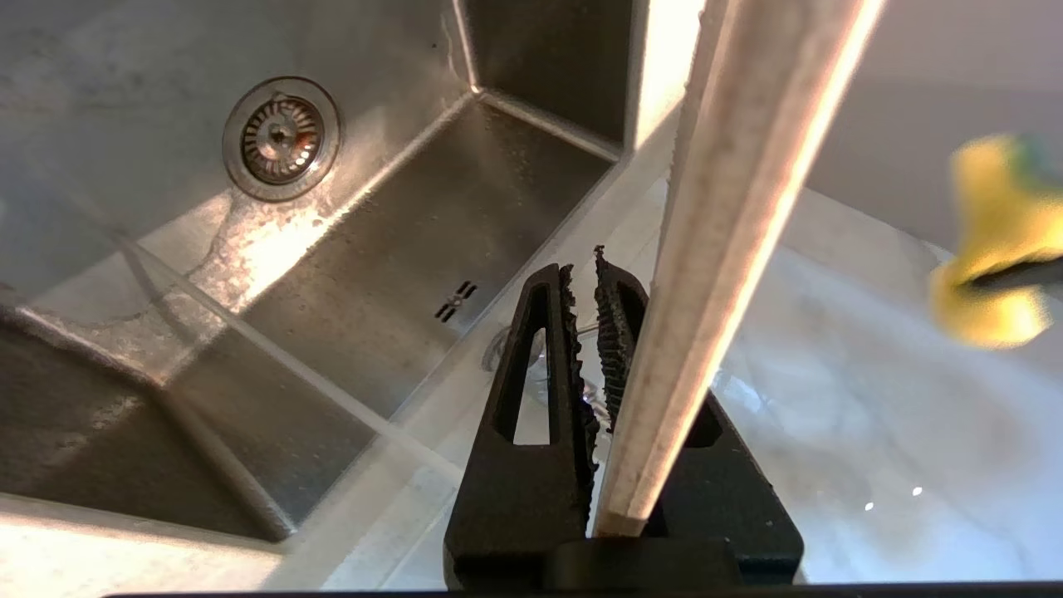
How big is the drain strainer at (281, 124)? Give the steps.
Real size ≈ 11.0 cm
Opposite edges: (281, 78), (281, 200)
Size in the image = 200 − 78 = 122 px
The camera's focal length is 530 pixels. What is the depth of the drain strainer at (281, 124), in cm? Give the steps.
Depth = focal length × real size / size in the image = 530 × 11.0 / 122 = 47.8 cm
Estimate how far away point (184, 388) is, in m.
0.49
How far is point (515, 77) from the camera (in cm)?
59.8
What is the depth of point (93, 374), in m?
0.42
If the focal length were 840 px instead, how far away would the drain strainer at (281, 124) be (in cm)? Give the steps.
Depth = focal length × real size / size in the image = 840 × 11.0 / 122 = 75.7 cm
